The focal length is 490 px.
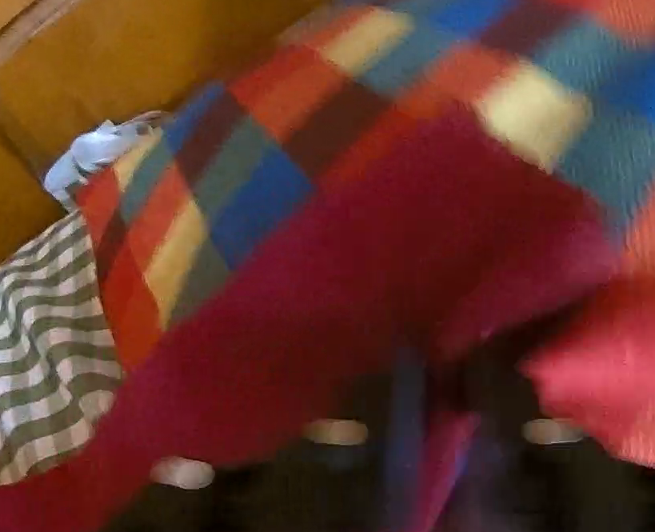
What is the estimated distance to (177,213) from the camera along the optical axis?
23.7 cm

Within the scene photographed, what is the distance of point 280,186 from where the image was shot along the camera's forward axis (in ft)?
0.673

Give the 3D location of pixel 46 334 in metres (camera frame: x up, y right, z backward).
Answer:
(-0.049, -0.194, -0.293)

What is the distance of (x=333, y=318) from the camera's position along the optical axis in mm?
154

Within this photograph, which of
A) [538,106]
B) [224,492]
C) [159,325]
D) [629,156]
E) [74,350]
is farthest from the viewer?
[74,350]

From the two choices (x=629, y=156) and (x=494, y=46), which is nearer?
(x=629, y=156)

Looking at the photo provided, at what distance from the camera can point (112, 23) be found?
0.329m

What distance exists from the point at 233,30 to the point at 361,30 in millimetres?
192

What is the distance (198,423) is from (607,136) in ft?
0.563

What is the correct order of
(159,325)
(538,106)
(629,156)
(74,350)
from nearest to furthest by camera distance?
(629,156), (538,106), (159,325), (74,350)

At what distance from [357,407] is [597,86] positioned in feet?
0.491

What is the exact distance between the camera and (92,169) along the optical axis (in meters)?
0.349

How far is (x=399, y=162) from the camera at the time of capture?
173mm

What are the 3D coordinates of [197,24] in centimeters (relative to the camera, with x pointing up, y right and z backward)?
(19.5, -11.9, -36.7)

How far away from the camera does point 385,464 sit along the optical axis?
3.23 inches

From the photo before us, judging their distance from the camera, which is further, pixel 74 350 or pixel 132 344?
pixel 74 350

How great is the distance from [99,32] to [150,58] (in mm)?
53

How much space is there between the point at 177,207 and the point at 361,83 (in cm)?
10.8

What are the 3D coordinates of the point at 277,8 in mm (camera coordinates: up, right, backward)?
(223, -55, -390)

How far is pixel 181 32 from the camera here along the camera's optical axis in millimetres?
365

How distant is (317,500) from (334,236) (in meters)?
0.109

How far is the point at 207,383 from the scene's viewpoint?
16.4cm

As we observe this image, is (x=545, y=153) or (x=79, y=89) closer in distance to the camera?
(x=545, y=153)
